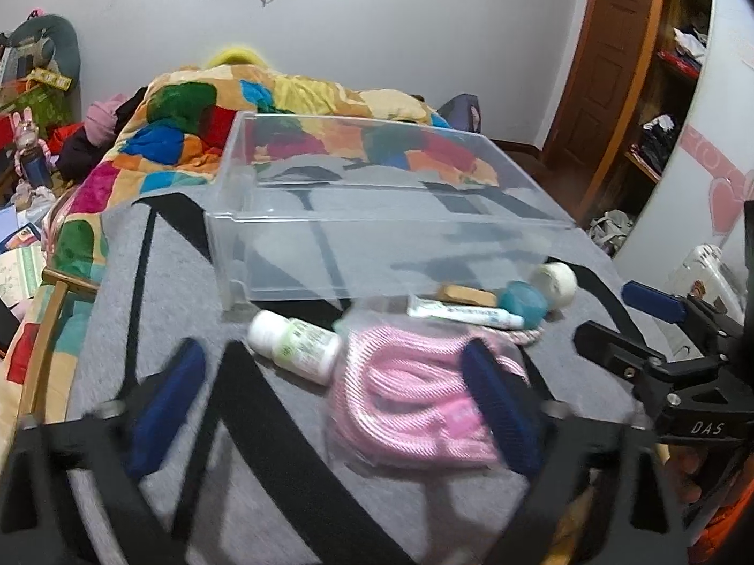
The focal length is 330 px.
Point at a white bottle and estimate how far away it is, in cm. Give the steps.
Position in the image: (294, 344)
Endpoints: (283, 369), (300, 320)
Size in pixels = √((300 − 283)² + (369 − 320)²) = 52 px
Actual size ≈ 2.8 cm
Depth = focal length × actual size / size in pixels = 330 × 2.8 / 52 = 17.8 cm
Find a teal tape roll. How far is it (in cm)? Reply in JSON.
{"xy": [525, 301], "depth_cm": 20.8}
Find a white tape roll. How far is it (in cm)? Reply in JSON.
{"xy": [557, 282], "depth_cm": 21.0}
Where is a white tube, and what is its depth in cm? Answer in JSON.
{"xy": [463, 314], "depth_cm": 20.5}
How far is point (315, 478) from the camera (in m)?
0.132
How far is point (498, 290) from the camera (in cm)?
24.3
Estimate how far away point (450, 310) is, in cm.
20.9
